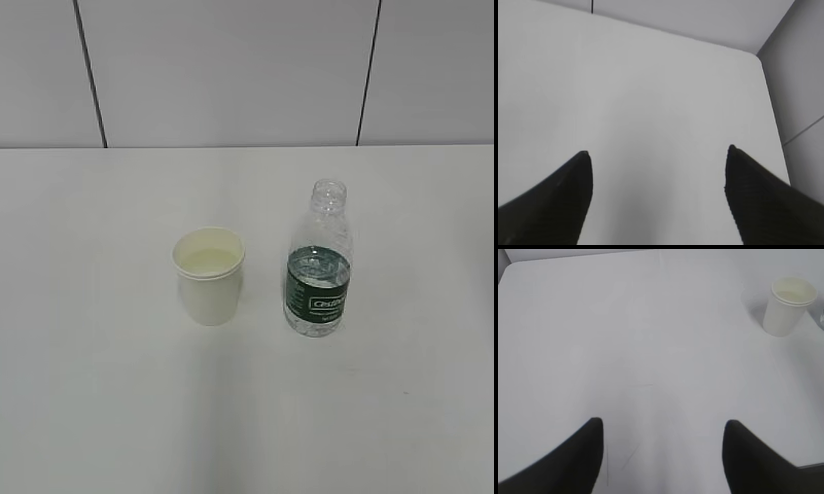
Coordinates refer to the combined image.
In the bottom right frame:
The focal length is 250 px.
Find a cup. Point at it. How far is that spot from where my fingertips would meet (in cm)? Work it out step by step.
Where the fingertips would meet: at (665, 429), depth: about 12.0 cm
Cup: at (788, 305), depth: about 40.0 cm
Forward = object depth - fingertip depth = 40.0 - 12.0 = 28.0 cm
Right of the fingertips: about 20.0 cm
Down from the fingertips: about -12.3 cm
Distance = sqrt(forward^2 + right^2 + down^2) = sqrt(28.0^2 + 20.0^2 + (-12.3)^2) = 36.5 cm
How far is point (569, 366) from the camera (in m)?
0.429
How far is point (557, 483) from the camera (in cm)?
7.0
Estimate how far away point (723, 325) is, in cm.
48.1
